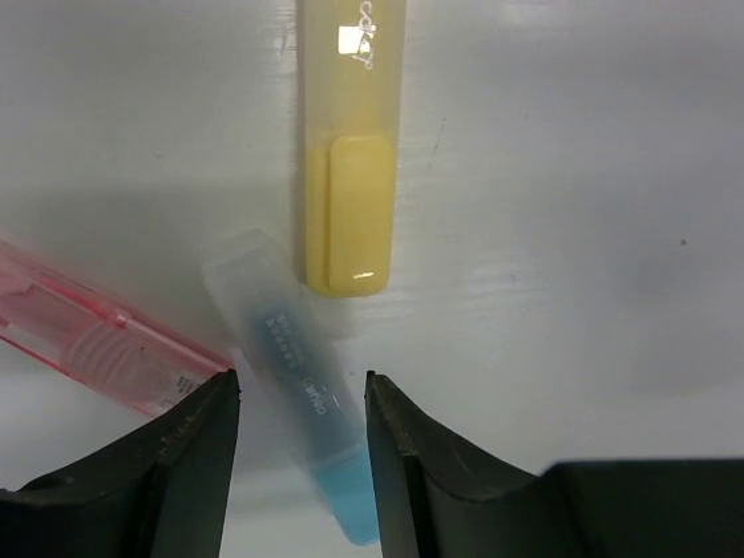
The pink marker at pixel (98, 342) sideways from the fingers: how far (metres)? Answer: 0.053 m to the left
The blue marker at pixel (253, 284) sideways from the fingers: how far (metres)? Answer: 0.013 m to the left
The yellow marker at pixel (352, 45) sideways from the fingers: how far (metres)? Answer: 0.014 m to the right
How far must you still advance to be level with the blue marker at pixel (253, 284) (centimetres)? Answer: approximately 1.9 cm
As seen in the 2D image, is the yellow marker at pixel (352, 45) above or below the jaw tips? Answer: above
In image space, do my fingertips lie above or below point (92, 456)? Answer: above
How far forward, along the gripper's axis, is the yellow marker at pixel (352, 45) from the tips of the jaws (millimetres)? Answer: approximately 41 mm
